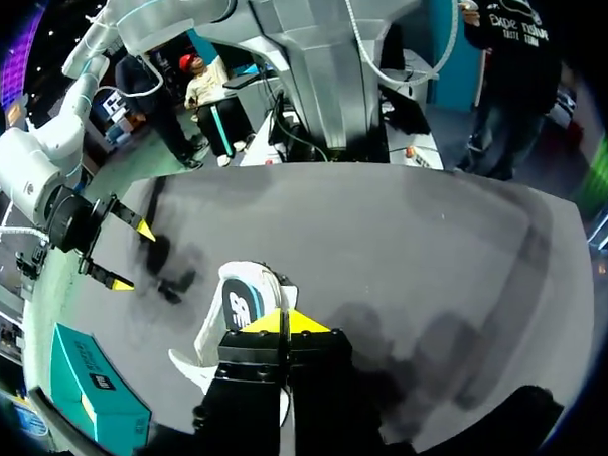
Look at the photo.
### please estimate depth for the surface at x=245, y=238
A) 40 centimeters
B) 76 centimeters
A

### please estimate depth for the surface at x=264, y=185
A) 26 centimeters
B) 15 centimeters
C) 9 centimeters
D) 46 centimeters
D

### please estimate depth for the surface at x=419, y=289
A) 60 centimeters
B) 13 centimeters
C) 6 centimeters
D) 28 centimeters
D

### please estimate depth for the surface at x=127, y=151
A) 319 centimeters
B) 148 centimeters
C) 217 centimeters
A

